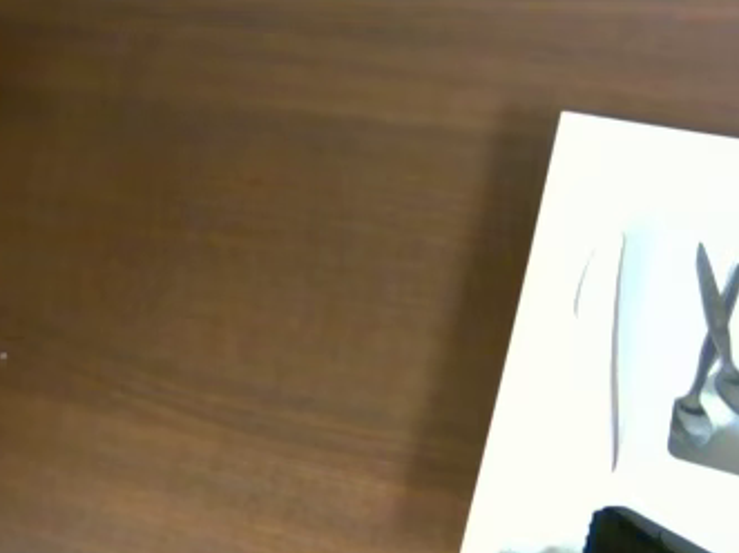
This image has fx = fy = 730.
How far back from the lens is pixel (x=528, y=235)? 556 millimetres.
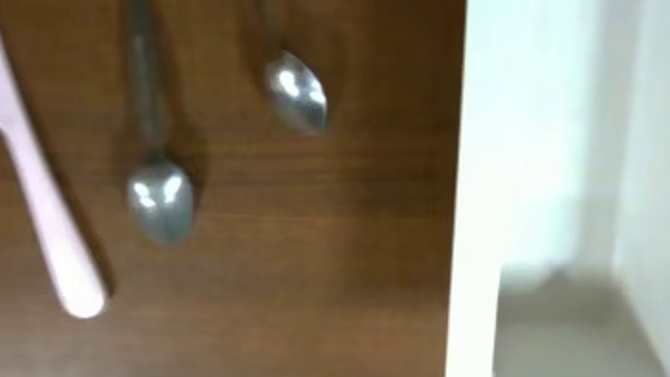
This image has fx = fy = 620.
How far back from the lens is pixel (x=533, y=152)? 272 millimetres.
